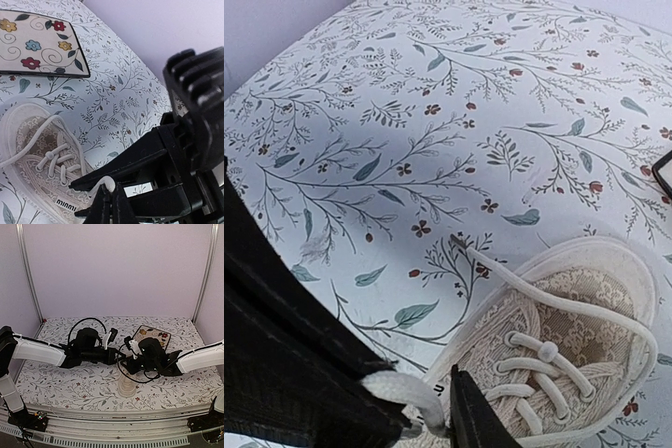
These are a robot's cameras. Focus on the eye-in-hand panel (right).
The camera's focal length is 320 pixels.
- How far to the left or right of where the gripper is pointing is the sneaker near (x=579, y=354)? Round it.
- Right: 9 cm.
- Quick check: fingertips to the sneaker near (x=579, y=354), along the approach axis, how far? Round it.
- 4 cm.
